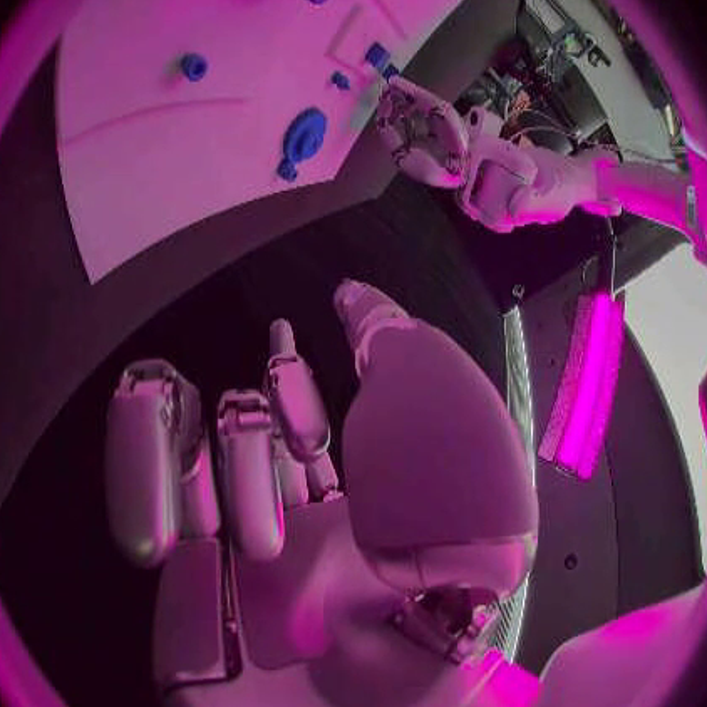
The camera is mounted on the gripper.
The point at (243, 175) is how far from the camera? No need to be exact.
Approximately 0.20 m.

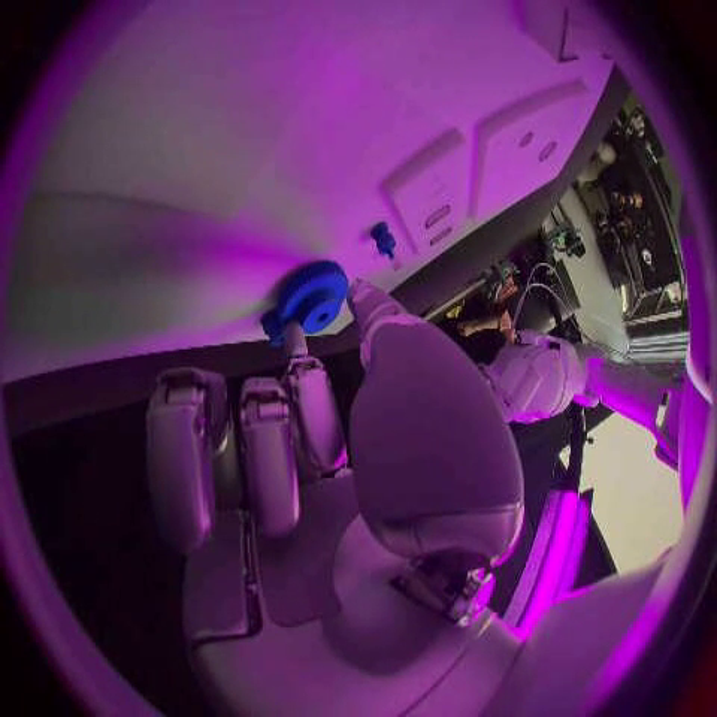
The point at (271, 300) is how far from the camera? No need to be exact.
Approximately 0.15 m.

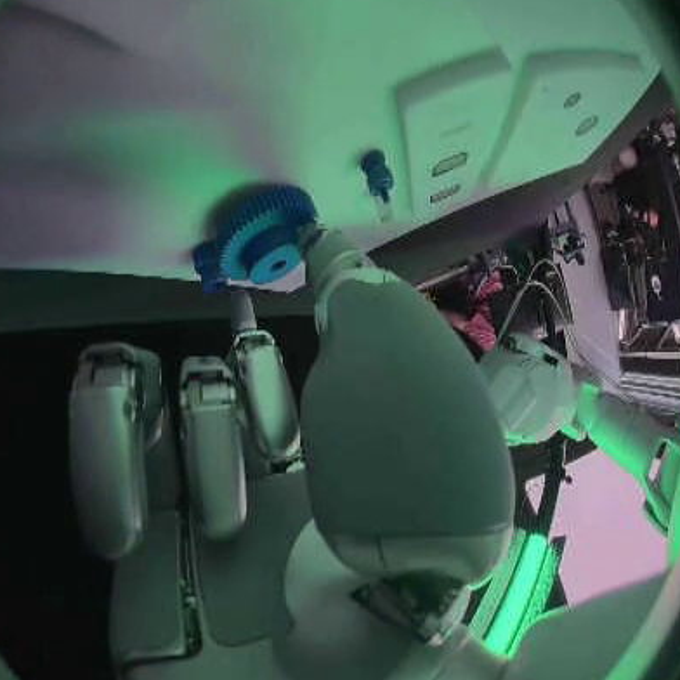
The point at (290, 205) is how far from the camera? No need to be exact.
Approximately 0.11 m.

